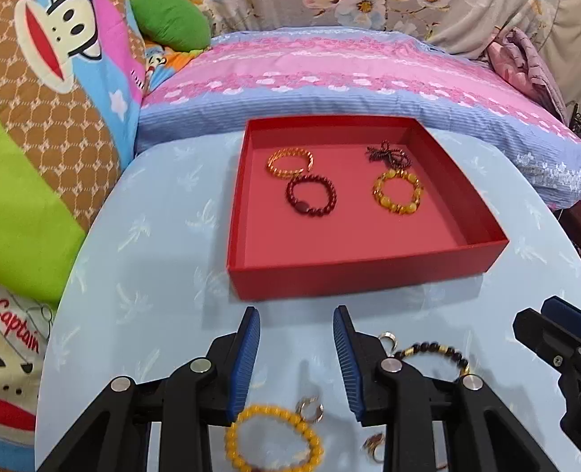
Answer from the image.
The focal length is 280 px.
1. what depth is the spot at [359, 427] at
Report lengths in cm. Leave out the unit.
15.4
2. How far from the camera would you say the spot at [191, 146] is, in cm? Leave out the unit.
40.3
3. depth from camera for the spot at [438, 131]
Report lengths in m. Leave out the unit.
0.421
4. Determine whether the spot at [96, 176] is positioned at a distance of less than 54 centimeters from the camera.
yes
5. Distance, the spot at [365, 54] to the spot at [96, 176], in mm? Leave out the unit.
788
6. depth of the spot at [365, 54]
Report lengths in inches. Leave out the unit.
27.2
